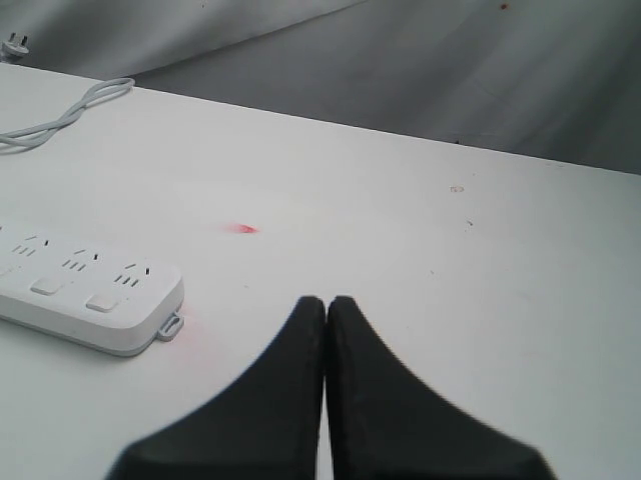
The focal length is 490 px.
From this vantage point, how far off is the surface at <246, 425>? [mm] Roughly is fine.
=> 63 mm
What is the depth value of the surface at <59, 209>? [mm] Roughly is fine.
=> 456 mm
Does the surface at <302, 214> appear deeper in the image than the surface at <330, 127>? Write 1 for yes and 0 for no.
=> 0
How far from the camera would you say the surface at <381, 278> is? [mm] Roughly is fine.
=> 418 mm
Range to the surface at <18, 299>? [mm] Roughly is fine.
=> 323 mm
